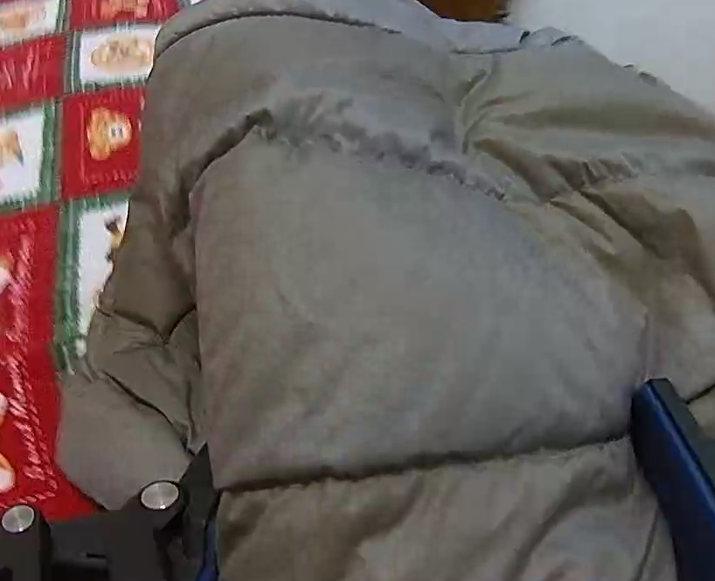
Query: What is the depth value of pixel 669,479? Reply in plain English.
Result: As far as I can tell, pixel 669,479 is 8.1 cm from the camera.
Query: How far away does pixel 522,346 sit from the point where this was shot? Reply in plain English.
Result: Pixel 522,346 is at a depth of 9.4 cm.
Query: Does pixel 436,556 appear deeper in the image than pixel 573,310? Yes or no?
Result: no
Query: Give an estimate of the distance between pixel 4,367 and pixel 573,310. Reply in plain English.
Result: Straight-line distance, pixel 4,367 to pixel 573,310: 17.6 cm.
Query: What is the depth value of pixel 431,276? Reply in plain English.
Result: Pixel 431,276 sits 9.9 cm from the camera.
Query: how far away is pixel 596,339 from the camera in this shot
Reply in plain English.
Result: The scene depth at pixel 596,339 is 9.9 cm.
